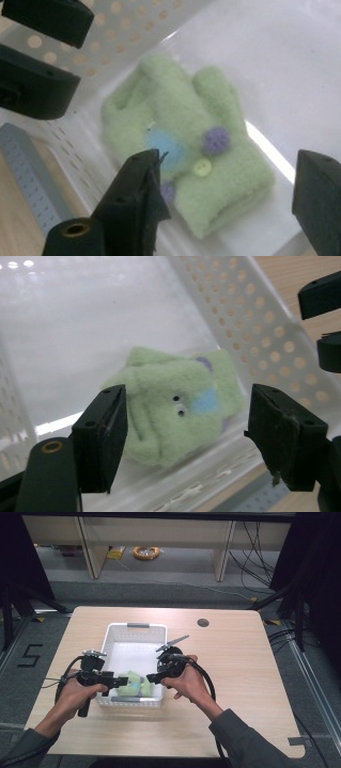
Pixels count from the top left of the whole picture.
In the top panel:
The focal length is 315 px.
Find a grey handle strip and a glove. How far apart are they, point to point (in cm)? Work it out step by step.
Grey handle strip: pixel (29, 174), depth ≈ 15.2 cm
Glove: pixel (197, 136), depth ≈ 17.2 cm
Gap across the image ≈ 8.4 cm
Depth gap = 17.2 - 15.2 = 2.0 cm
Straight-line distance = √(gap across the image² + depth gap²) = √(8.4² + 2.0²) = 8.6 cm
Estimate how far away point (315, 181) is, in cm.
8.8
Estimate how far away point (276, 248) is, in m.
0.19
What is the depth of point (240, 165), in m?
0.17
